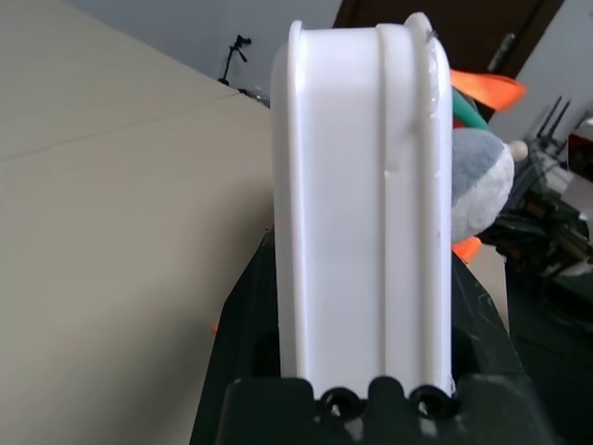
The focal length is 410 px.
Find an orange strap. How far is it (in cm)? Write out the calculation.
Location: (498, 92)
Edges: (481, 101), (490, 75)
Apparent size = sqrt((490 - 481)^2 + (101 - 75)^2) = 28 px
Real size ≈ 2.1 cm
Distance = focal length * real size / apparent size = 410 * 2.1 / 28 = 30.8 cm
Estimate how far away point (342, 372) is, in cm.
7.5
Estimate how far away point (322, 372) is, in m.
0.076
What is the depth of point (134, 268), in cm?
37.1
